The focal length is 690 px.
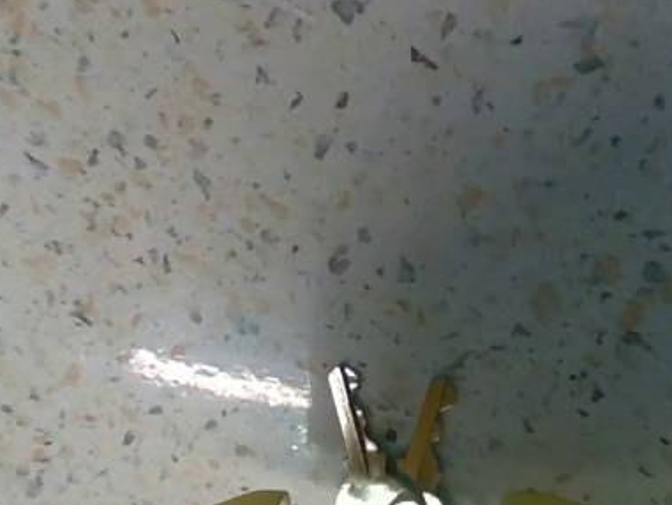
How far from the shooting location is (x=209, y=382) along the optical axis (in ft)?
0.36

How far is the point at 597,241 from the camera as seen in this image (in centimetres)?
8.8

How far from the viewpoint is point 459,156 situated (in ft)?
0.30

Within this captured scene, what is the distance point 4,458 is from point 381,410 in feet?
0.24

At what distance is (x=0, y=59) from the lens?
0.11 metres

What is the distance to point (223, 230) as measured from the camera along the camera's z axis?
0.10 meters

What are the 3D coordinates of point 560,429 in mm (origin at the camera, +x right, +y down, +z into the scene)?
(32, 25, 95)

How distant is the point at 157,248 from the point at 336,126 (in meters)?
0.04

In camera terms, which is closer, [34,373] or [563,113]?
[563,113]

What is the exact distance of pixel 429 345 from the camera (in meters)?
0.10

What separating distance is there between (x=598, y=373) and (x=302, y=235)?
1.80 inches

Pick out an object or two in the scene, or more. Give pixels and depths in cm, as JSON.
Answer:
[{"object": "speckled tabletop", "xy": [524, 103], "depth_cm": 8.7}, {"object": "silver key", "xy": [357, 433], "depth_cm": 10.5}, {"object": "brass-coloured key", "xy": [431, 429], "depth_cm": 10.0}]

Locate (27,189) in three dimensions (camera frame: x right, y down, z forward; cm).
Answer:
(-4.9, -1.0, 11.4)

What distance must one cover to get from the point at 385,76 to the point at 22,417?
88 mm

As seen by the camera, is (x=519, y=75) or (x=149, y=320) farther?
(x=149, y=320)

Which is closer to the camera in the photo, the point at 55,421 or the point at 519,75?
the point at 519,75

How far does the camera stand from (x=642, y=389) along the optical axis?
0.09m

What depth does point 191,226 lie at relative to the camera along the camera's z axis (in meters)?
0.11
